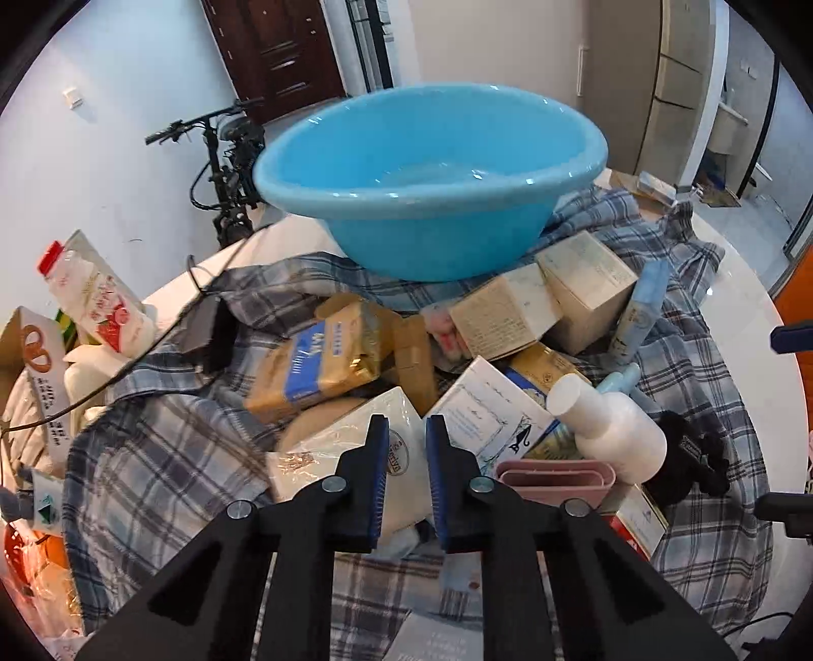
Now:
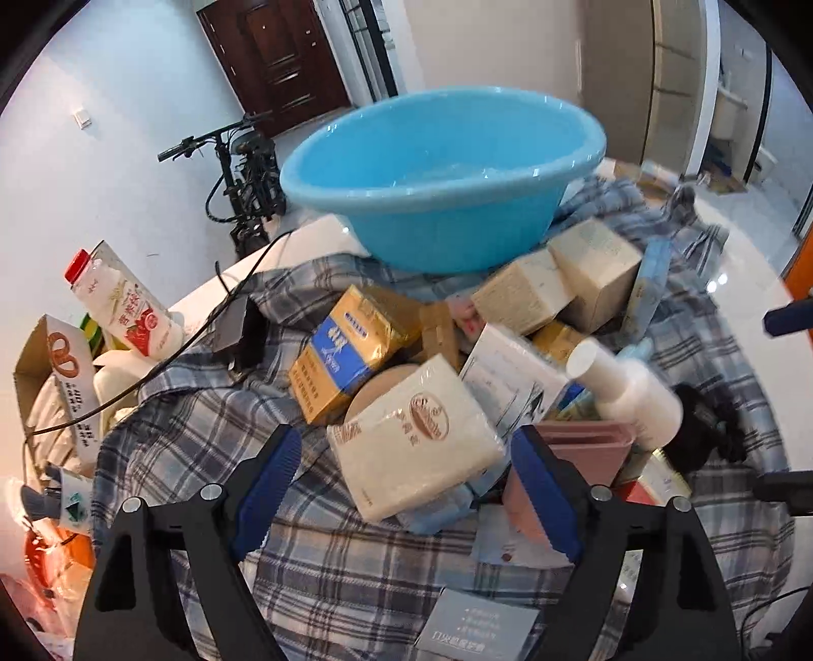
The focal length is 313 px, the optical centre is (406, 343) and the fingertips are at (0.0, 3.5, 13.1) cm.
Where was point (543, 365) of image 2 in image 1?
[532, 399]
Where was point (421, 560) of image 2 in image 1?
[388, 581]
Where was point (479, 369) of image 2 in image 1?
[465, 397]
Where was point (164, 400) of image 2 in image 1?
[132, 402]
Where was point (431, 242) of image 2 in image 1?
[412, 248]
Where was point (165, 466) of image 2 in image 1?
[132, 471]
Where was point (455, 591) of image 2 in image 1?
[421, 614]
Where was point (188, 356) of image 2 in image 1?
[157, 356]
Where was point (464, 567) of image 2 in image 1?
[431, 591]
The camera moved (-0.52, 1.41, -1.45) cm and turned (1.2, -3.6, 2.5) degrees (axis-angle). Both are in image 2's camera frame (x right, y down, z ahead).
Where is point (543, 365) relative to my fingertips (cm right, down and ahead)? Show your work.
Match in image 1: (532, 399)
Lens distortion: small
With the camera's turn undone = (532, 399) rotated by (-1.2, 3.6, -2.5) degrees = (559, 401)
Parallax in y = 401 - 365 = 36 px
Pixels from centre = 401 - 343 = 58 px
Depth = (focal length × move down - pixels from centre × move ahead) / parallax = (313 × 1.41 - 58 × (-1.45)) / 36 = (441.33 - (-84.1)) / 36 = 525.43 / 36 = 14.6 cm
Right of the camera ≈ 6.9 cm
Down from the camera ≈ 1.1 cm
Offset = (right, down, depth) - fingertips = (6.9, 1.1, 14.6) - (0.0, 3.5, 13.1) = (6.9, -2.4, 1.5) cm
Is that point where the fingertips would close? no
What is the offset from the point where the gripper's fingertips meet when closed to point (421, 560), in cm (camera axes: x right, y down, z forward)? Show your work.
Match in image 1: (388, 581)
Lens distortion: too large to triangulate
Depth by eye ≈ 16.9 cm
Right of the camera ≈ 1.0 cm
Down from the camera ≈ 14.2 cm
Offset = (right, down, depth) - fingertips = (1.0, 14.2, 16.9) - (0.0, 3.5, 13.1) = (1.0, 10.7, 3.8) cm
Is that point where the fingertips would close? no
